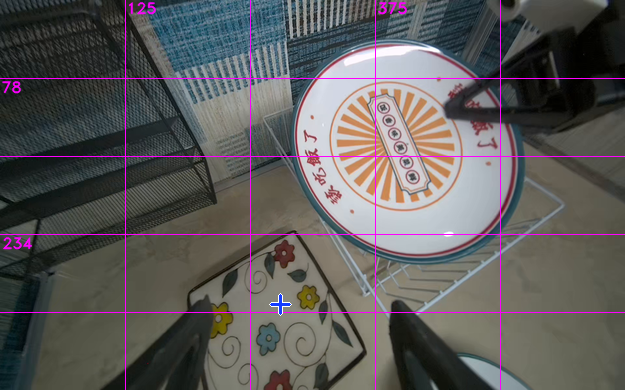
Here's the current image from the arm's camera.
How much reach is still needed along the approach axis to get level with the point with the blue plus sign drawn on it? roughly 172 millimetres
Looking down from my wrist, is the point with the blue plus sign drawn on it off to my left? yes
